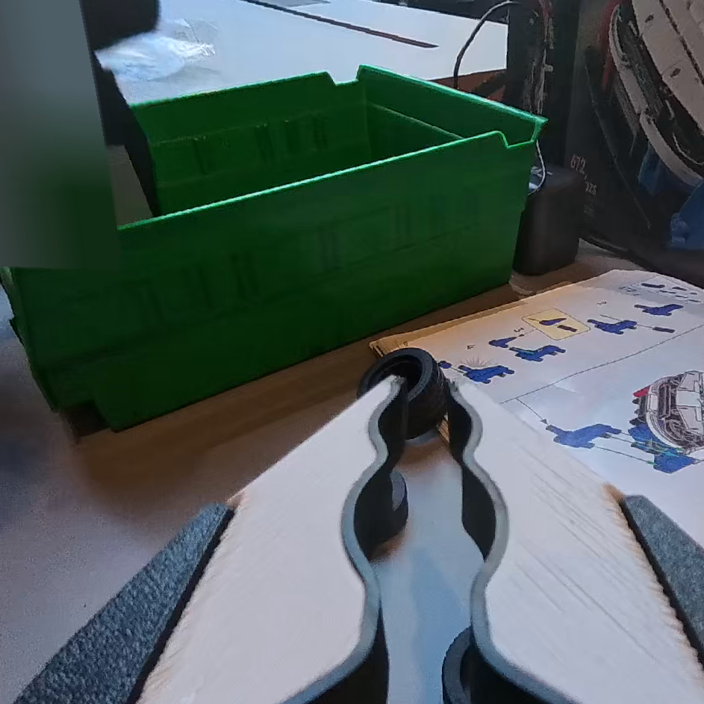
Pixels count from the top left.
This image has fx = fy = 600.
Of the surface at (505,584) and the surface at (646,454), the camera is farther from the surface at (646,454).
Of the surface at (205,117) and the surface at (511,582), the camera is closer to the surface at (511,582).
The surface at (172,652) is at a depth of 70 mm.
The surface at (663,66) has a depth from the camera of 362 mm.
